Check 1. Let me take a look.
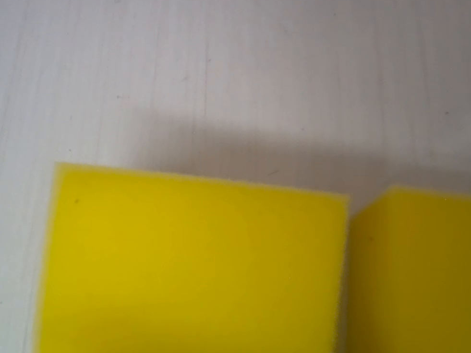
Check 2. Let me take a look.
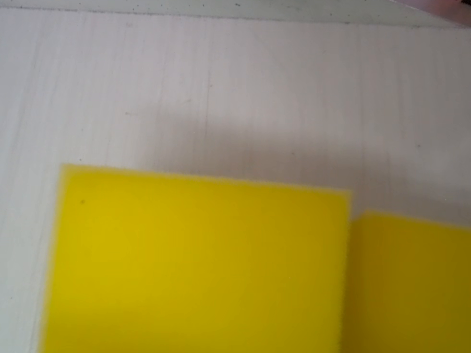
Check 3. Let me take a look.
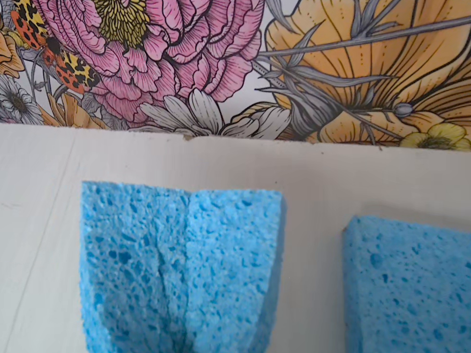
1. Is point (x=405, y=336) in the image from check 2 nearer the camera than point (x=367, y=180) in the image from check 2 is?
Yes.
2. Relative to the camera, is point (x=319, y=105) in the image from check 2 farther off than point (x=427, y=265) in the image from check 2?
Yes.
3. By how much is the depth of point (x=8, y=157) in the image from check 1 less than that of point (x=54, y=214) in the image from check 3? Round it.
0.04 m.
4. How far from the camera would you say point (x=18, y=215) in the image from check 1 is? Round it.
0.11 m.
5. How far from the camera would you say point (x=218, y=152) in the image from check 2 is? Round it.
0.14 m.
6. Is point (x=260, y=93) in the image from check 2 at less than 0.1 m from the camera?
No.
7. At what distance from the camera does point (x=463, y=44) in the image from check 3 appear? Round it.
0.31 m.
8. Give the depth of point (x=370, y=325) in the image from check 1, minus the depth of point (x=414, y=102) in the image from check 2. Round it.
-0.07 m.
